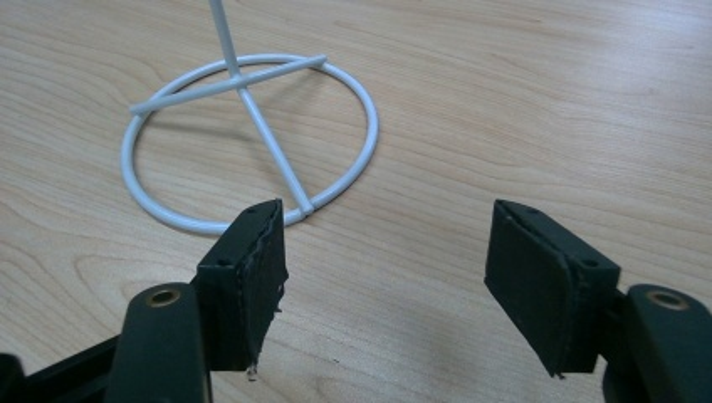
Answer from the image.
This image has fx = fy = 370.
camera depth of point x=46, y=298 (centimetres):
14.3
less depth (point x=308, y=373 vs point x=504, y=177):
point x=308, y=373
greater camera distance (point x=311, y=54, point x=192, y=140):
point x=311, y=54
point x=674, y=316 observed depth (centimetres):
5.9
